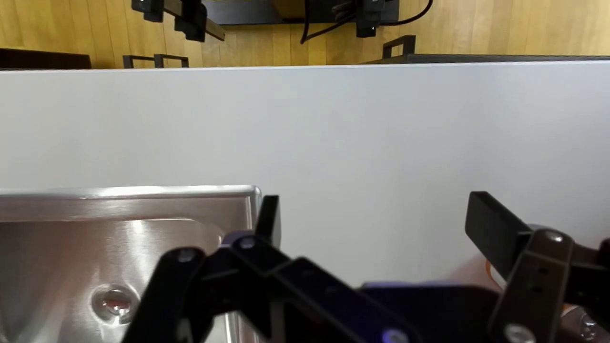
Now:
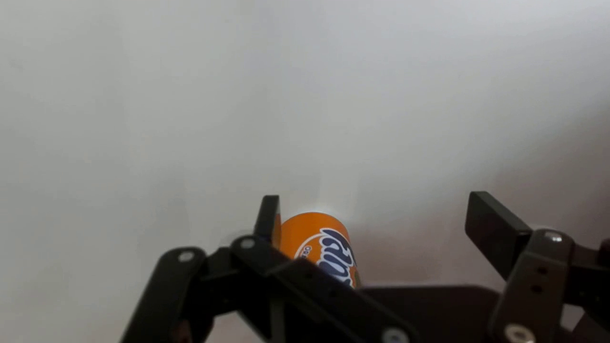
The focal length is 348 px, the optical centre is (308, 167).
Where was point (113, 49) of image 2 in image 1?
[387, 143]
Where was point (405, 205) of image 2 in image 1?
[583, 227]
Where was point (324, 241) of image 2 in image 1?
hidden
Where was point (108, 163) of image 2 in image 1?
[373, 216]
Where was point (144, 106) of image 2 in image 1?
[401, 176]
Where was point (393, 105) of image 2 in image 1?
[567, 155]
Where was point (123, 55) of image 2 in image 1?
[392, 146]
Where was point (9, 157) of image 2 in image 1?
[313, 218]
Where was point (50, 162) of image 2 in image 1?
[337, 219]
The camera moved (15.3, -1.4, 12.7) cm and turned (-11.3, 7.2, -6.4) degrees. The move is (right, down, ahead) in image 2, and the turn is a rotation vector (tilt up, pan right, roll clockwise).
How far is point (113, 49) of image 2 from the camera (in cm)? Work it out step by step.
Match in image 1: (387, 143)
Lens distortion: small
With the camera's turn undone = (387, 143) rotated by (11.3, -7.2, 6.4) degrees = (350, 80)
Parallax in x = 350 − 113 = 237 px
Pixels from centre = 350 − 308 = 42 px
Depth = (focal length × move right − pixels from centre × move ahead) ÷ parallax = (348 × 15.3 − 42 × 12.7) ÷ 237 = (5324.4 − 533.4) ÷ 237 = 4791 ÷ 237 = 20.2 cm
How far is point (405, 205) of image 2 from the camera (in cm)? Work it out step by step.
Match in image 1: (583, 227)
Lens distortion: small
With the camera's turn undone = (583, 227) rotated by (11.3, -7.2, 6.4) degrees = (510, 181)
Parallax in x = 510 − 405 = 105 px
Pixels from centre = 510 − 308 = 202 px
Depth = (focal length × move right − pixels from centre × move ahead) ÷ parallax = (348 × 15.3 − 202 × 12.7) ÷ 105 = (5324.4 − 2565.4) ÷ 105 = 2759 ÷ 105 = 26.3 cm
